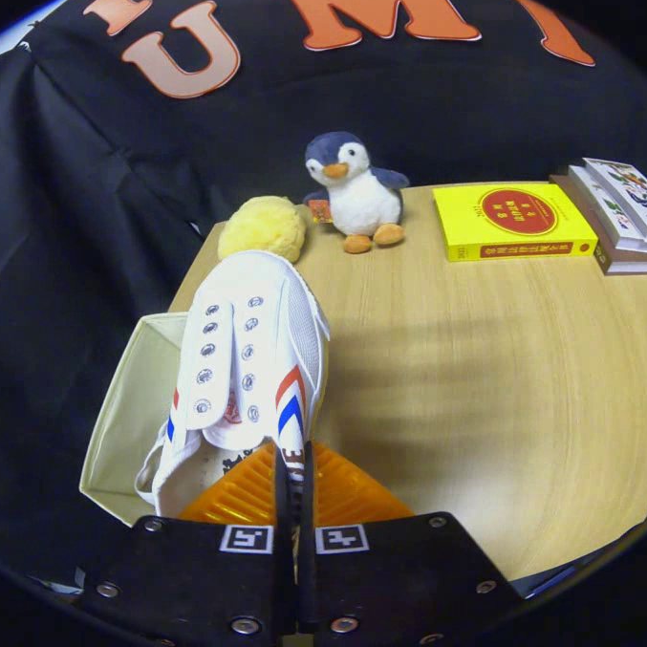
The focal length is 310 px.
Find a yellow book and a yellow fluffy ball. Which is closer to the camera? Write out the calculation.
Yellow book: pixel (513, 222), depth ≈ 38.8 cm
Yellow fluffy ball: pixel (262, 226), depth ≈ 50.4 cm
Comparison: 38.8 < 50.4
Closer: yellow book
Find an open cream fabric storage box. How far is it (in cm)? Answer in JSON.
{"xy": [126, 408], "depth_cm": 31.1}
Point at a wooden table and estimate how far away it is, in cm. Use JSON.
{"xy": [513, 389], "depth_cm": 29.3}
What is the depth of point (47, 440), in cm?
60.8
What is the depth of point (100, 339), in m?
0.84
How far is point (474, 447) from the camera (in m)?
0.27
